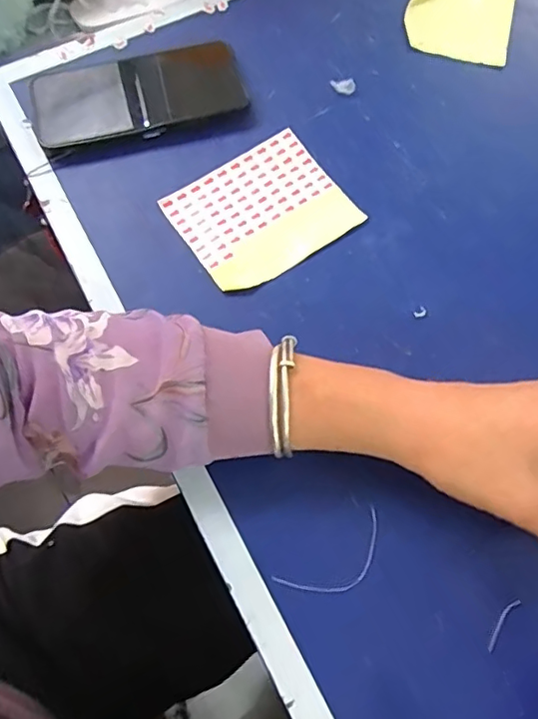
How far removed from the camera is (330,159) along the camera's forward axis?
1.417 ft

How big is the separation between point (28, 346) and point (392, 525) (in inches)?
9.13

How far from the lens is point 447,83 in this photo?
0.46 m

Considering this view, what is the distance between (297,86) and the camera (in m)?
0.44

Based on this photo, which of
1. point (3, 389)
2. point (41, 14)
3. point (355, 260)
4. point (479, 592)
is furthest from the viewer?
point (41, 14)

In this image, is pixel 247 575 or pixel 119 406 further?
pixel 247 575

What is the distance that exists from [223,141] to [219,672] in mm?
420

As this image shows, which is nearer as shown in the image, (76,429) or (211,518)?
(76,429)

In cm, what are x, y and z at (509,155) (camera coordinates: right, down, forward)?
(19.1, -16.2, 43.1)

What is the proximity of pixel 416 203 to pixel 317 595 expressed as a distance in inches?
11.11

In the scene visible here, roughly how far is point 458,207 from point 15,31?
41.4 cm

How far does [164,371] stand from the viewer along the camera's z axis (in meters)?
0.30

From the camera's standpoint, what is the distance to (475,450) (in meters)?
0.28

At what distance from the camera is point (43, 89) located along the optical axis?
1.451 ft

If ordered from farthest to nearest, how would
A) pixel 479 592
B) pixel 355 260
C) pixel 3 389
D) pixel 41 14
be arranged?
1. pixel 41 14
2. pixel 355 260
3. pixel 479 592
4. pixel 3 389

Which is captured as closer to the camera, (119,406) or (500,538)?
(119,406)

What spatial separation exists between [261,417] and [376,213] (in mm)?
195

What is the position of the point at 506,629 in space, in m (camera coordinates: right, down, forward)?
(0.132, 0.149, 0.321)

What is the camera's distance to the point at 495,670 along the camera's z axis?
0.32 metres

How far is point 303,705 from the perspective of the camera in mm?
310

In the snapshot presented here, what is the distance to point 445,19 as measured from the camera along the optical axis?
0.47 meters

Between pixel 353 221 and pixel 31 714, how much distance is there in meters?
0.39

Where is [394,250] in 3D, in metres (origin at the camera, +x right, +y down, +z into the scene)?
(0.091, -0.080, 0.400)
